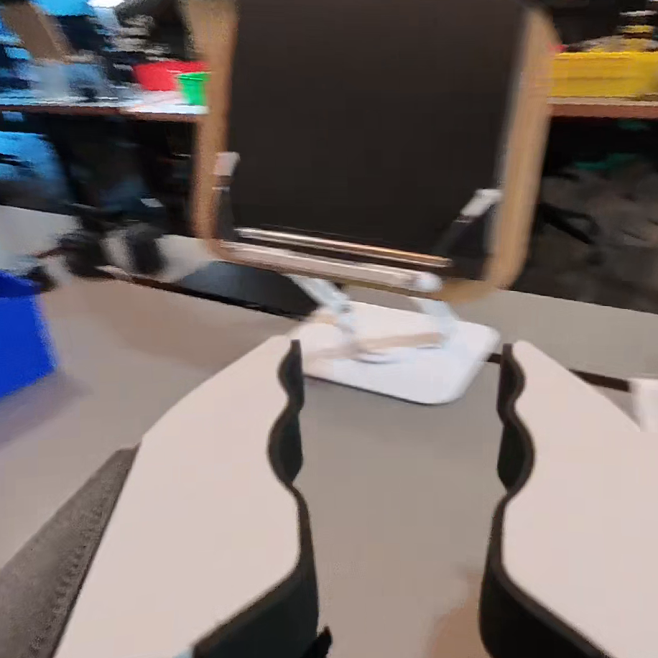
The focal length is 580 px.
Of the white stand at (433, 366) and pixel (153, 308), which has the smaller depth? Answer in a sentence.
The white stand at (433, 366) and pixel (153, 308) differ in depth, and the closer of them is the white stand at (433, 366).
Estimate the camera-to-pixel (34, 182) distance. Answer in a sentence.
Looking through the camera, pixel (34, 182) is about 4.536 metres away.
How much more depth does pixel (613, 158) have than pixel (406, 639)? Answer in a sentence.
With pixel (406, 639) set to zero depth, pixel (613, 158) sits at 3.278 metres.
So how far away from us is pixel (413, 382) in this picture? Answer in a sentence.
Seen from the camera, pixel (413, 382) lies at a depth of 0.585 metres.
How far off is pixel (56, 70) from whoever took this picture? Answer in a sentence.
Pixel (56, 70) has a depth from the camera of 2.843 metres.
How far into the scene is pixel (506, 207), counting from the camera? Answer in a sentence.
Pixel (506, 207) lies at roughly 0.445 metres from the camera.
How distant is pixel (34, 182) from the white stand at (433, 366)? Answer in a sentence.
The distance from the white stand at (433, 366) to pixel (34, 182) is 4.591 metres.
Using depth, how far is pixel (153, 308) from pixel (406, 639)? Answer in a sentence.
The distance of pixel (153, 308) from pixel (406, 639) is about 0.592 metres.
